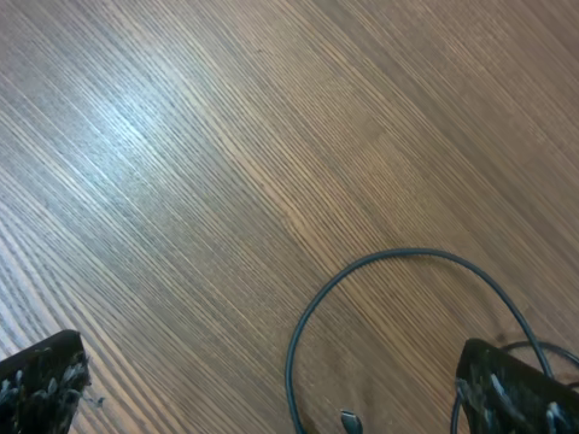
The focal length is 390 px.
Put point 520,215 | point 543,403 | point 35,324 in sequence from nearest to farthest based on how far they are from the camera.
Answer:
point 543,403 → point 35,324 → point 520,215

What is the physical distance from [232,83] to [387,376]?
0.719 feet

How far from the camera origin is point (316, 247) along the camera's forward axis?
258 millimetres

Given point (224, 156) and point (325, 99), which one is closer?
point (224, 156)

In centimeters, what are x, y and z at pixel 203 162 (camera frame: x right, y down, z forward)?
(-5.5, -3.5, 24.9)

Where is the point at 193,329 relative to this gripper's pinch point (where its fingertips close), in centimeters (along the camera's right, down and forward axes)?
(-5.3, 3.4, 13.7)

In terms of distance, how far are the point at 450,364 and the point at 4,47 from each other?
1.151 ft

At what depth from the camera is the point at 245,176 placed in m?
0.25

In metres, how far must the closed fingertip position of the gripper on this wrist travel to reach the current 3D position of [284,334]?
0.15

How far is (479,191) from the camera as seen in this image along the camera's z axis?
29.3 cm

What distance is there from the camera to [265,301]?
9.63 inches

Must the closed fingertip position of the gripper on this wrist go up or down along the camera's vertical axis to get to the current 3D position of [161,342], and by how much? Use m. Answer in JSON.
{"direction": "down", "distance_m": 0.040}

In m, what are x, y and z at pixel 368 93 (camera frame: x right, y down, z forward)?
(0.057, -0.089, 0.284)

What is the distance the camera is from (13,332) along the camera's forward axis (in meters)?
0.21

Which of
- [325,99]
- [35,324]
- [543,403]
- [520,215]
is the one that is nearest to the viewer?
[543,403]

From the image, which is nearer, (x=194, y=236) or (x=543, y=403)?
(x=543, y=403)

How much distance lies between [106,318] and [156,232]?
0.06 m

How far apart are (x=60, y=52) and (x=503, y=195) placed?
321mm

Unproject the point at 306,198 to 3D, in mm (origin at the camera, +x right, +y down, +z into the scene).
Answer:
(11, -12, 261)

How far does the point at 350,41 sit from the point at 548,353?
268mm

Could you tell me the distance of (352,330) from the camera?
255 millimetres

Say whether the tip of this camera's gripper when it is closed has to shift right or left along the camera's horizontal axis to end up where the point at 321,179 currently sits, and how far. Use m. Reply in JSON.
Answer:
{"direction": "right", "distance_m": 0.025}

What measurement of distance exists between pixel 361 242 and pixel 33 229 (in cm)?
20.2

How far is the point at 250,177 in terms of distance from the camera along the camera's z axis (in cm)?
25.4

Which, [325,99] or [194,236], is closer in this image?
[194,236]

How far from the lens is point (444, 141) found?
29.2 centimetres

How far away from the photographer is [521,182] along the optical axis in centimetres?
30.2
